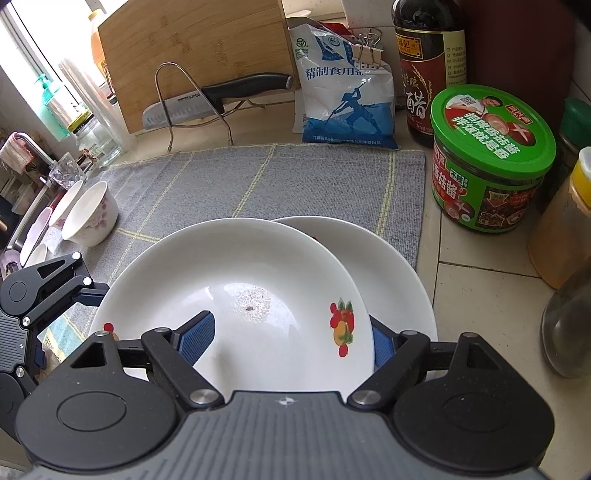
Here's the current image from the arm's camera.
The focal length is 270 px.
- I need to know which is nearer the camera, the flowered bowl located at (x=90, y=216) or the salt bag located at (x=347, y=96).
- The salt bag.
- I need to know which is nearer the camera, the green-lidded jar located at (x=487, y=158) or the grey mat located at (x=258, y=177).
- The green-lidded jar.
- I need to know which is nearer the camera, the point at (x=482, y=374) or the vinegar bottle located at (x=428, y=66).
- The point at (x=482, y=374).
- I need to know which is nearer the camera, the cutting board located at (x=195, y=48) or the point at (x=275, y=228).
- The point at (x=275, y=228).
